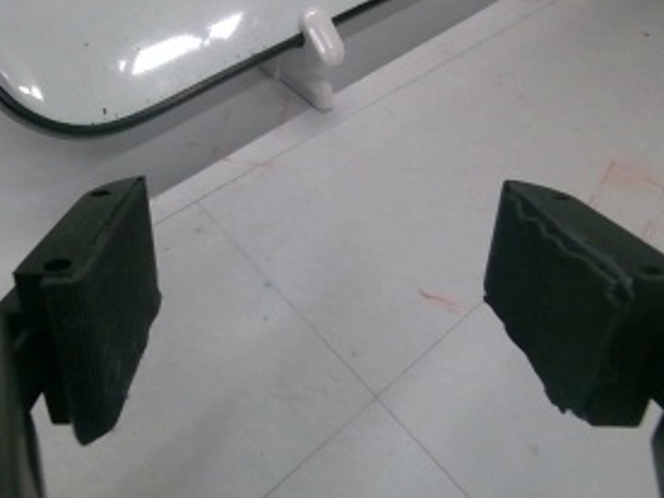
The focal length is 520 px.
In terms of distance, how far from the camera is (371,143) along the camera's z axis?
0.719 feet

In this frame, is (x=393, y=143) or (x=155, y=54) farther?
(x=393, y=143)

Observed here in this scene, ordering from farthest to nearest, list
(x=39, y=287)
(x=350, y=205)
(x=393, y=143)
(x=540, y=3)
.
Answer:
(x=540, y=3), (x=393, y=143), (x=350, y=205), (x=39, y=287)

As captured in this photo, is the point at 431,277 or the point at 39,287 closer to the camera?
the point at 39,287

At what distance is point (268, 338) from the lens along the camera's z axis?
0.536ft

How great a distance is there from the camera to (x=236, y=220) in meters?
0.19

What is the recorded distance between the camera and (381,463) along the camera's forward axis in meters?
0.15

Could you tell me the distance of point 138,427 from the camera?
0.14 meters

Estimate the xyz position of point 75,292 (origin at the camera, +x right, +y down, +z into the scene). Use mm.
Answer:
(-37, 6, 73)

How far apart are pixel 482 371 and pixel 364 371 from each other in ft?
0.13

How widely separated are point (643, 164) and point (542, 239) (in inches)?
6.93

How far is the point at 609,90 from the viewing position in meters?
0.27

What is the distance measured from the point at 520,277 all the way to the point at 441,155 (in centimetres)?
12.7

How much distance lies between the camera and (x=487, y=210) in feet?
0.68

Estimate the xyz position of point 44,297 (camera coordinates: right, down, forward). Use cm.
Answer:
(-4.2, 0.7, 7.3)

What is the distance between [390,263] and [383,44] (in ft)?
0.41

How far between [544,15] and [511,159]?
119 mm

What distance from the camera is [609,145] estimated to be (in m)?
0.24

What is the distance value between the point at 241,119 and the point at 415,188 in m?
0.08

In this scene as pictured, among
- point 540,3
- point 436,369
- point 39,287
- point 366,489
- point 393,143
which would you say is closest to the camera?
point 39,287

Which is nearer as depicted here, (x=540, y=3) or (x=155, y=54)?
(x=155, y=54)

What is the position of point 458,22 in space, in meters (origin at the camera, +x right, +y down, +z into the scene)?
(0.065, -0.117, 0.279)

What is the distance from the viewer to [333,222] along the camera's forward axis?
193 mm
